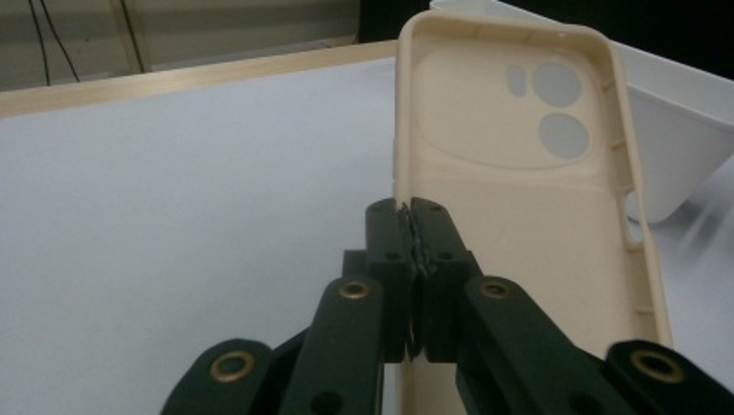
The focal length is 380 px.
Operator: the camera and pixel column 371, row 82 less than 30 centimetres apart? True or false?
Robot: false
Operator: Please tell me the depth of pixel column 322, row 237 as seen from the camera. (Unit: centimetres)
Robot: 24.8 centimetres
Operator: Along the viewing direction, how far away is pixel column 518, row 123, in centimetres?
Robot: 12.5 centimetres
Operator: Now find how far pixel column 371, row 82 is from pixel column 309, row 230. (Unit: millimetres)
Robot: 244 millimetres
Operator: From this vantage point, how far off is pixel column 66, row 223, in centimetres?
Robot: 22.9 centimetres
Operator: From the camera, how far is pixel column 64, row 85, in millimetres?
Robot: 389 millimetres
